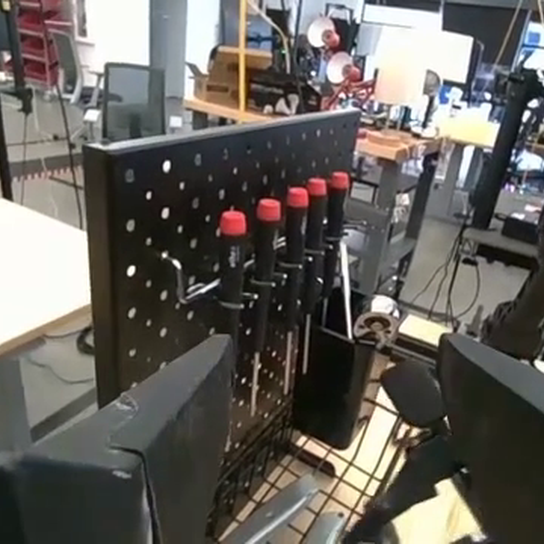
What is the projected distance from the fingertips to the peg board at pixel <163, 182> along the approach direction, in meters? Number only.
0.152
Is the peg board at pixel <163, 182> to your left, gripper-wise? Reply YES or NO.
YES
